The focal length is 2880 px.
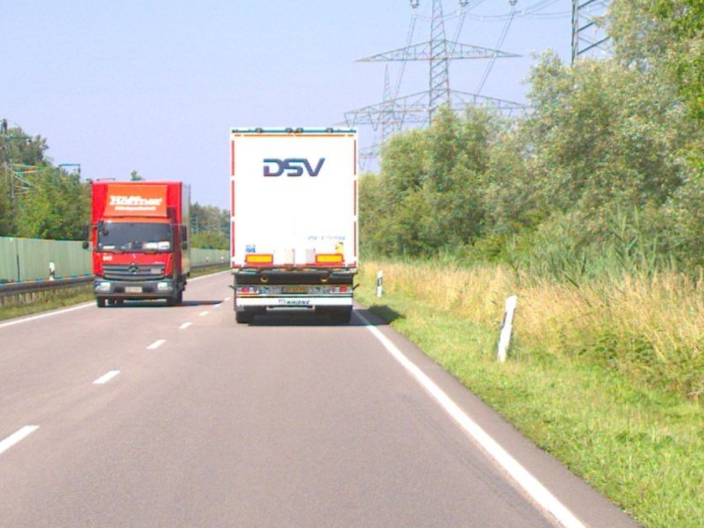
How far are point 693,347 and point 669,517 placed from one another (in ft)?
49.9

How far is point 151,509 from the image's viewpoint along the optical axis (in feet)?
55.6

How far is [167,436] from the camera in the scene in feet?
77.8

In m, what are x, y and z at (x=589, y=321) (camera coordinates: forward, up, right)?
(42.41, -0.83, 3.50)

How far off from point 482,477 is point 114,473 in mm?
2568

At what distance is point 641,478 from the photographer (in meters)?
18.3

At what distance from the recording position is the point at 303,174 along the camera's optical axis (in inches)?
2233

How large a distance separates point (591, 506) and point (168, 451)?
5.33 meters

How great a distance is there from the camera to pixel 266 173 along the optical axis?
5673 cm

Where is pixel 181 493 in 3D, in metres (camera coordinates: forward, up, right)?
(18.23, -1.44, -1.08)

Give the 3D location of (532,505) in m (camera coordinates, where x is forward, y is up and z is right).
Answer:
(17.37, -1.45, 1.09)

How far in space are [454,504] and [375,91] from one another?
130 ft

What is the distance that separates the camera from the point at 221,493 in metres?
18.2

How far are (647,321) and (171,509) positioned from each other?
61.1 ft

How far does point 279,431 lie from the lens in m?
24.2

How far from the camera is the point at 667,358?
33295 millimetres

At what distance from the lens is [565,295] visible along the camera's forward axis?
147ft
